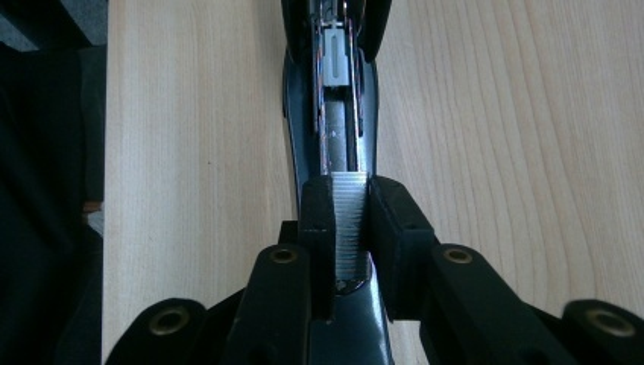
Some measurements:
| the open magazine channel at (339,145) depth estimate | 14 cm. |
| the spot at pixel (198,183) depth estimate | 18 cm. |
| measured depth of the spot at pixel (600,171) | 19 cm. |
| depth reading for the spot at pixel (233,254) | 17 cm. |
